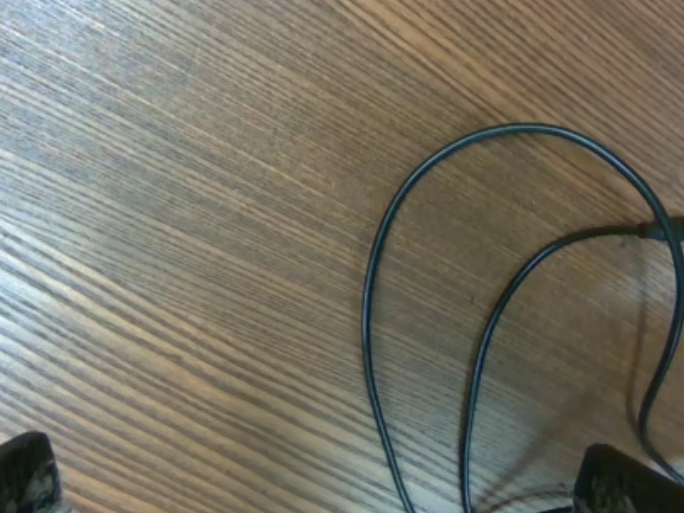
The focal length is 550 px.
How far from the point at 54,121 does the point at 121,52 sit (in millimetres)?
32

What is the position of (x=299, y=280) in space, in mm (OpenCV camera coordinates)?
(-16, 9, 207)

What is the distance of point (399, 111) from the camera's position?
194mm

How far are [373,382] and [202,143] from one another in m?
0.11

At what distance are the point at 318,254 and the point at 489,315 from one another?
75 millimetres

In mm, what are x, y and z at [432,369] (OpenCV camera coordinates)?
(37, 47, 226)

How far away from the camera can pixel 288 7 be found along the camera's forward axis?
180mm

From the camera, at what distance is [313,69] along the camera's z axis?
186mm

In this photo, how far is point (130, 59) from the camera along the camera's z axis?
17.7 centimetres

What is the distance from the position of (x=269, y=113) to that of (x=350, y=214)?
0.05 m

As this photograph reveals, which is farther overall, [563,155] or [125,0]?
[563,155]

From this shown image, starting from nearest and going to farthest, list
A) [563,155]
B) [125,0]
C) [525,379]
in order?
[125,0], [563,155], [525,379]

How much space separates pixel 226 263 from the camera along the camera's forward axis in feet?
0.66

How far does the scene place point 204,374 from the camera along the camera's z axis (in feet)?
0.70

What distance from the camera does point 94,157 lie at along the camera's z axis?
18.3 centimetres

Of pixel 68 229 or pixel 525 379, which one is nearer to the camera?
pixel 68 229

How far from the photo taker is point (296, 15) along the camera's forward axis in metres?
0.18

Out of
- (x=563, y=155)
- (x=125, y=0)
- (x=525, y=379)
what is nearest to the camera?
(x=125, y=0)

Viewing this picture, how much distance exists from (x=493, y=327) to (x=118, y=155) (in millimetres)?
156

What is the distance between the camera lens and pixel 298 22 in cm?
18.1

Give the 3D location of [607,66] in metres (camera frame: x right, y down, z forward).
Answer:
(0.095, -0.068, 0.201)

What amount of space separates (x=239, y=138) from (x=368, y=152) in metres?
0.05

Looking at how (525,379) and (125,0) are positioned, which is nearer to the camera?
(125,0)
